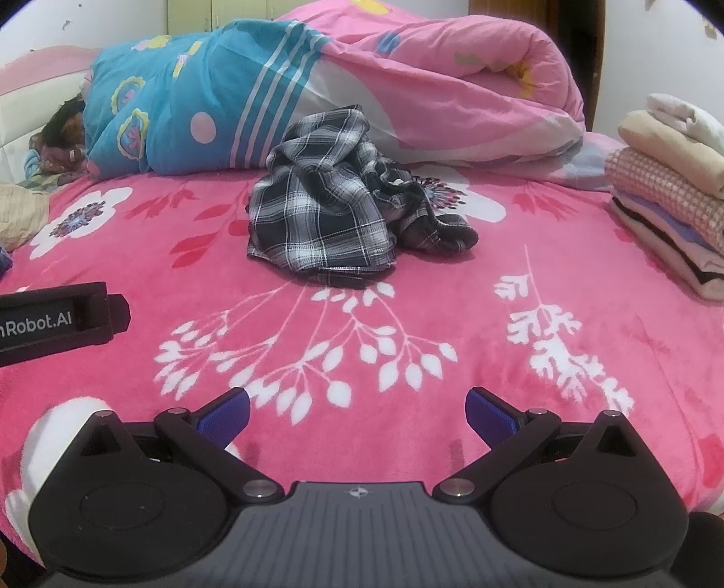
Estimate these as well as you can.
I want to know how far point (598, 228) is from the camera.
(A) 147 centimetres
(B) 22 centimetres
(C) 42 centimetres
(D) 78 centimetres
C
Less than 40 centimetres from the camera: is that where point (409, 287) is?
(A) No
(B) Yes
B
Is point (184, 447) more in the foreground than point (535, 211)?
(A) Yes
(B) No
A
Depth to point (188, 448), please.
(A) 5 centimetres
(B) 11 centimetres
(C) 7 centimetres
(D) 16 centimetres
C
